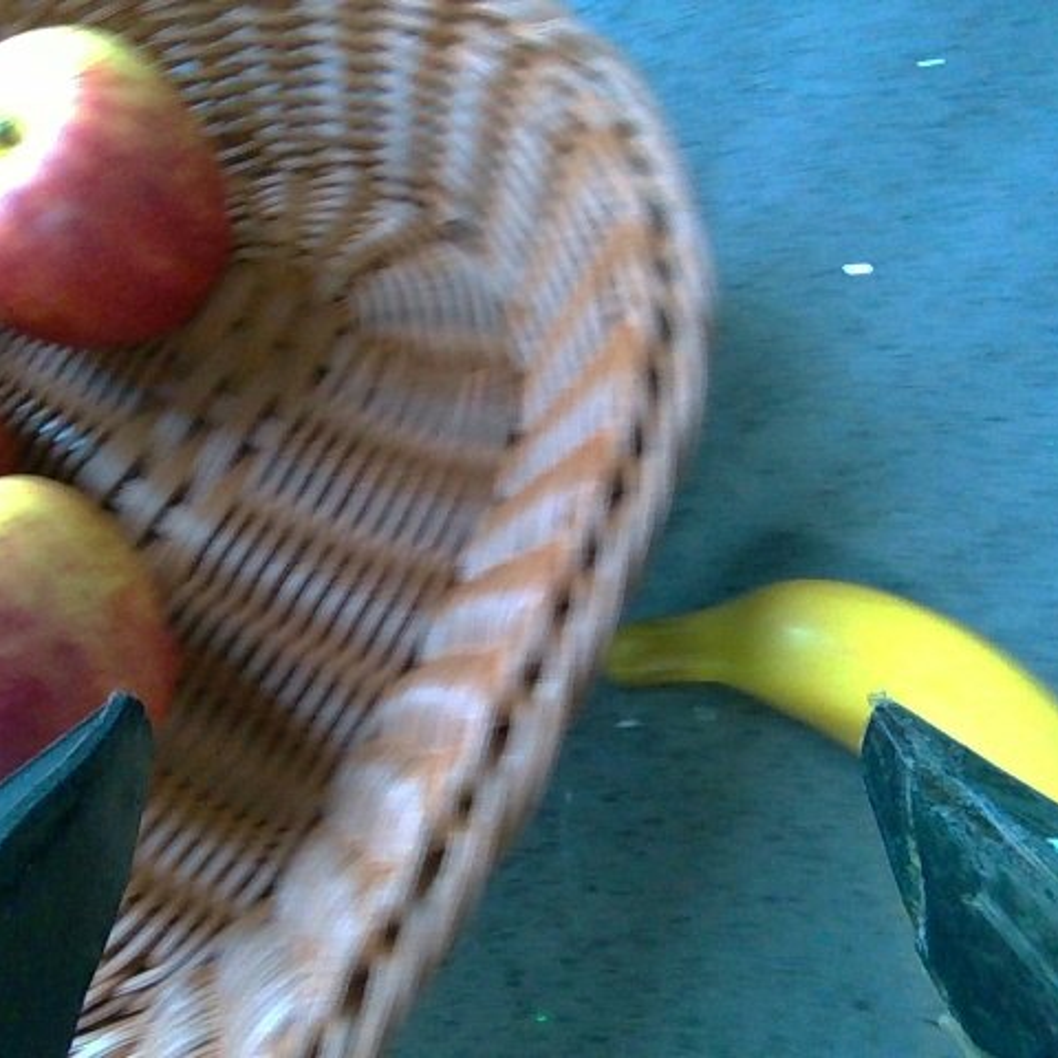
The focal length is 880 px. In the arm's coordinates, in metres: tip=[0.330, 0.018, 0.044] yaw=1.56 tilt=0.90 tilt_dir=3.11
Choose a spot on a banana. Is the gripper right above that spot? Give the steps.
Banana: pixel (860, 664)
Going straight down, the gripper lands at: (454, 779)
Offset right in the picture ≈ 0.096 m
Offset up in the picture ≈ 0.030 m
Picture right, in the arm's axes = (cos(yaw), sin(yaw)) = (cos(1.56), sin(1.56)) = (0.011, 1.000)
Picture up, in the arm's axes = (-sin(yaw), cos(yaw)) = (-1.000, 0.011)
Move = offset right × picture right + offset up × picture up = 0.096 × (0.011, 1.000) + 0.030 × (-1.000, 0.011) = (-0.029, 0.096) m
Goal = tip + move = (0.330, 0.018) + (-0.029, 0.096) = (0.301, 0.114) m
Length of the move = √((-0.029)² + 0.096²) = 0.100 m
Lined up (within 0.02 m)? 0.100 ≥ 0.02, so no
